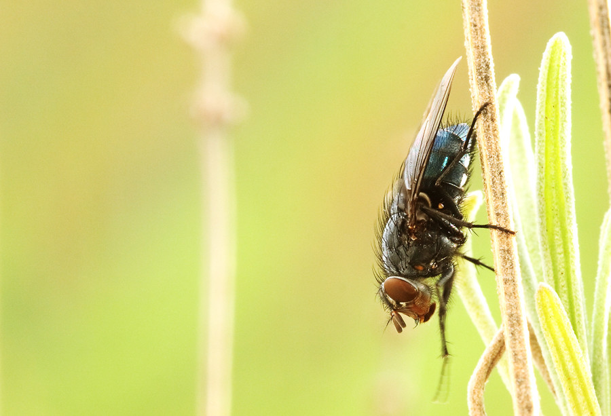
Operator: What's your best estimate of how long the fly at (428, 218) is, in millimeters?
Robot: 12
